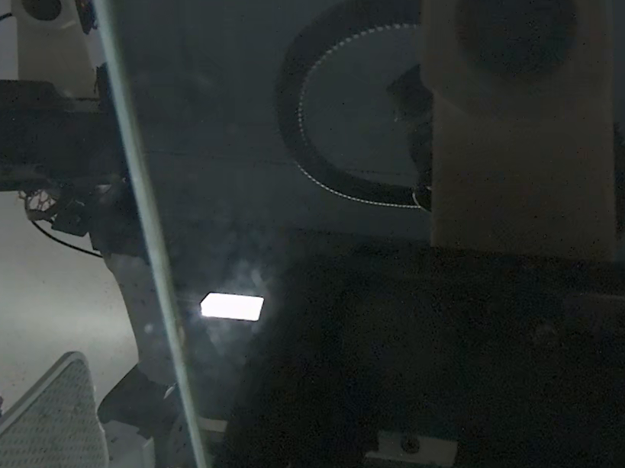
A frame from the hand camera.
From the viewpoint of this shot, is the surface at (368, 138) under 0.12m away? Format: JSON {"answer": true}
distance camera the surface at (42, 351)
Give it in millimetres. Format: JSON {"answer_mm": 122}
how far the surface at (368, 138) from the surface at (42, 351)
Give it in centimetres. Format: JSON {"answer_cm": 8.1}
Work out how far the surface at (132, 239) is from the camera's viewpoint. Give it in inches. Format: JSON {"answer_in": 4.1}
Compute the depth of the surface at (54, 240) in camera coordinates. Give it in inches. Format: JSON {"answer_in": 4.4}
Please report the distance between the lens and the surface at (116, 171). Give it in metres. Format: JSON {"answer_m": 0.101}
